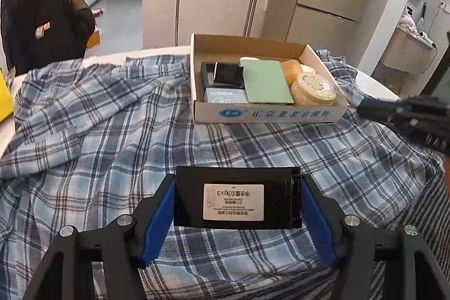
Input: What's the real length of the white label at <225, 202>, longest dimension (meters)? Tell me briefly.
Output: At its longest, the white label at <225, 202> measures roughly 0.031 m.
